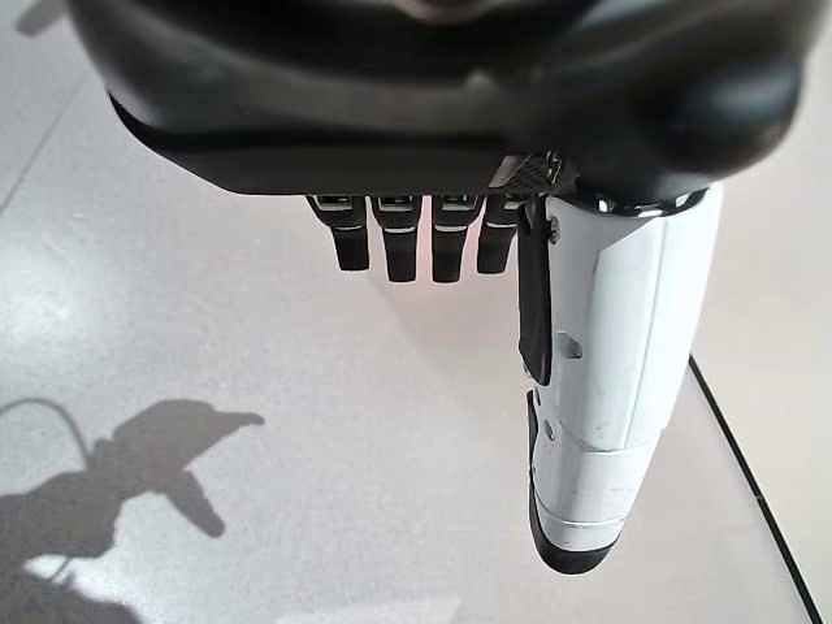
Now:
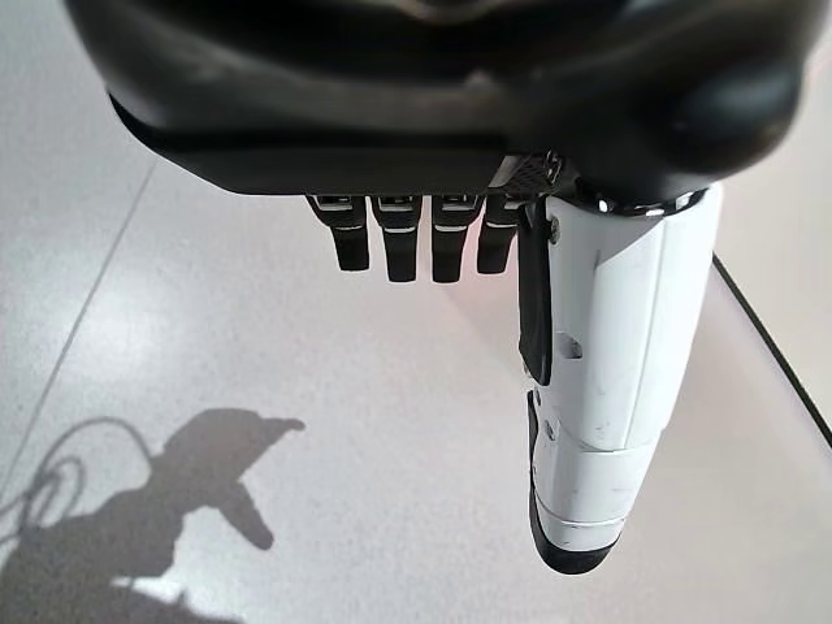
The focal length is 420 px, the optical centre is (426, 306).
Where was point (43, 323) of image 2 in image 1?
out of view
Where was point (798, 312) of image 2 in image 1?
[707, 313]
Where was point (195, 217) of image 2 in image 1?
[94, 191]
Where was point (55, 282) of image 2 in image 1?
out of view
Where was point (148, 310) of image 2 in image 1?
[31, 290]
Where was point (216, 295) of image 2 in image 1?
[113, 277]
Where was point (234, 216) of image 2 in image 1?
[141, 192]
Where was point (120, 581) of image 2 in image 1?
out of view
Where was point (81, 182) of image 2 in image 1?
out of view
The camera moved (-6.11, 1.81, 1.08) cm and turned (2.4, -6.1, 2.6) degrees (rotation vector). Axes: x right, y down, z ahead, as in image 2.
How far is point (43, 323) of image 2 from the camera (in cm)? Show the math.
Match in image 1: out of view, so can't triangulate
Depth by eye ≈ 47.4 cm
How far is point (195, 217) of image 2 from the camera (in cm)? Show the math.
Match in image 1: (94, 191)
Lens distortion: small
Without the rotation = (94, 191) rotated by (-2.4, 6.1, -2.6) degrees = (160, 230)
Disparity in x = 160 − 195 = -35 px
Pixels from centre = 160 − 426 = -266 px
Depth = (focal length × move right − pixels from centre × move ahead) ÷ disparity = (420 × (-6.11) − (-266) × 1.08) ÷ (-35) = (-2566.2 − (-287.28)) ÷ (-35) = -2278.92 ÷ (-35) = 65.1 cm
